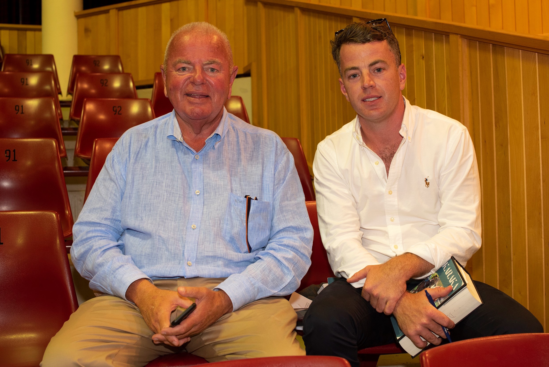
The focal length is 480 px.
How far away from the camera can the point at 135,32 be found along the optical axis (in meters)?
6.05

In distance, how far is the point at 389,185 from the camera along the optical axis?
1532 mm

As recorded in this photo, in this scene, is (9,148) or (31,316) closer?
(31,316)

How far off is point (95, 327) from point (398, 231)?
3.05 feet

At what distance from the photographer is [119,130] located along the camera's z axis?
2982mm

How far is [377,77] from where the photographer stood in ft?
5.03

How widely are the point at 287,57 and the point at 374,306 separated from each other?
10.3ft

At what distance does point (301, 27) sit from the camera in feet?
12.5

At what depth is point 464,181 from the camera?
1481 mm

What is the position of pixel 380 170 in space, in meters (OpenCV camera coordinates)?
(0.35, -0.04, 1.55)

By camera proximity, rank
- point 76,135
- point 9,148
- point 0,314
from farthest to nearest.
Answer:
point 76,135 > point 9,148 > point 0,314

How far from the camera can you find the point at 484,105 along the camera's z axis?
2.12 meters

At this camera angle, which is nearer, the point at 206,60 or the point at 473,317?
the point at 473,317

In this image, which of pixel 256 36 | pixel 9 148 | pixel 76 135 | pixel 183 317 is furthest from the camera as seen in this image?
pixel 256 36

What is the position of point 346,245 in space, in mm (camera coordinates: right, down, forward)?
(220, 191, 1453)

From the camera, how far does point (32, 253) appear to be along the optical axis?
4.51ft

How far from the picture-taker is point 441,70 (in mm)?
2318

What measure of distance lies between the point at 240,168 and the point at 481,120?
4.04ft

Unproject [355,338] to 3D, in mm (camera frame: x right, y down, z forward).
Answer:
(216, 411, 1262)

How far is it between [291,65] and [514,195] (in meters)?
2.48

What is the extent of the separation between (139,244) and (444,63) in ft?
5.56

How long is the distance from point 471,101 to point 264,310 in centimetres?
145

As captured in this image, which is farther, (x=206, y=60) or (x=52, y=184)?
(x=52, y=184)
